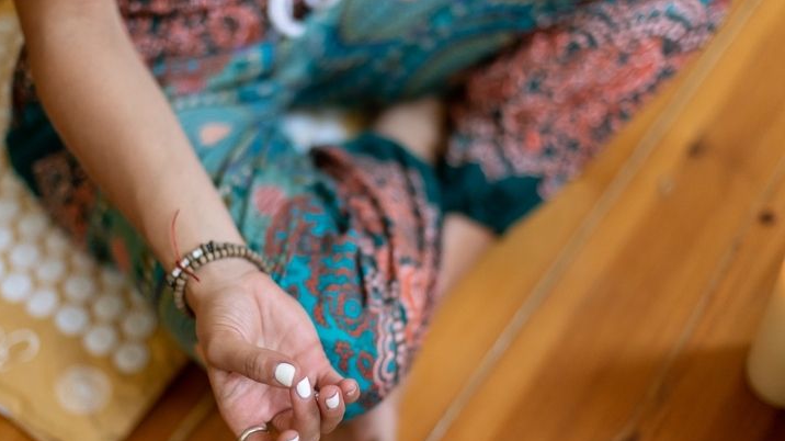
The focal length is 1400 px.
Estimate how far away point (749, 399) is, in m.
1.18
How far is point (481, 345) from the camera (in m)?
1.23
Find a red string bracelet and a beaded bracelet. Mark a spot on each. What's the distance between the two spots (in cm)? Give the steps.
Red string bracelet: at (178, 251), depth ≈ 96.1 cm
Beaded bracelet: at (204, 259), depth ≈ 95.2 cm
Offset across the image ≈ 2.0 cm
Depth offset = 96.1 - 95.2 = 0.9 cm
Distance = √(offset across the image² + depth offset²) = √(2.0² + 0.9²) = 2.2 cm
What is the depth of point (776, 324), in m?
1.07
